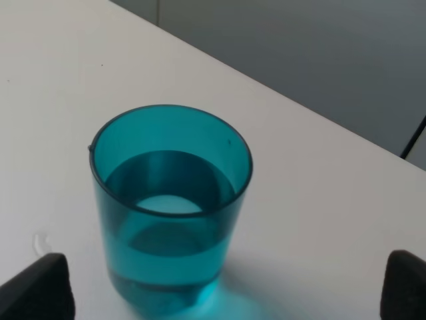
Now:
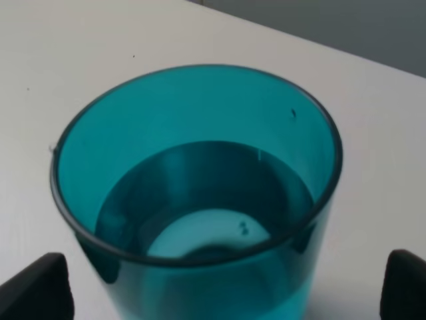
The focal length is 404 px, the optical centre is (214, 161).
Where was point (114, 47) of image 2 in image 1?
[85, 56]
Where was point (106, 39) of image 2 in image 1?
[79, 47]
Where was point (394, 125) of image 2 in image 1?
[297, 150]
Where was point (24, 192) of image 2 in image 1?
[8, 169]
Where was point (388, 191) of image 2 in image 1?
[286, 196]
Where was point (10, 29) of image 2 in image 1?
out of view
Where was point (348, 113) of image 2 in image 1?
[267, 137]
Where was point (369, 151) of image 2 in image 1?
[277, 167]
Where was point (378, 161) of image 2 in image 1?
[282, 174]
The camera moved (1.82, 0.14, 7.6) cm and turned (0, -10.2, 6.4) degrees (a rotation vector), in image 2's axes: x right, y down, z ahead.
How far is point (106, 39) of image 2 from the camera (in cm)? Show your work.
In image 1: (79, 47)
Lens distortion: small
With the camera's turn undone = (79, 47) rotated by (0, 10.2, -6.4) degrees = (144, 63)
Shift in x = 144 - 106 = 38 px
Pixels from centre = 144 - 214 = -70 px
Depth = (focal length × move right - pixels from centre × move ahead) / shift = (404 × 1.82 - (-70) × 7.6) / 38 = (735.28 - (-532)) / 38 = 1267.28 / 38 = 33.3 cm
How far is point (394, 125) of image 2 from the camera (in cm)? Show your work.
In image 1: (297, 150)
Lens distortion: small
With the camera's turn undone = (297, 150) rotated by (0, 10.2, -6.4) degrees = (374, 136)
Shift in x = 374 - 394 = -20 px
Pixels from centre = 374 - 214 = 160 px
Depth = (focal length × move right - pixels from centre × move ahead) / shift = (404 × 1.82 - 160 × 7.6) / (-20) = (735.28 - 1216) / (-20) = -480.72 / (-20) = 24.0 cm
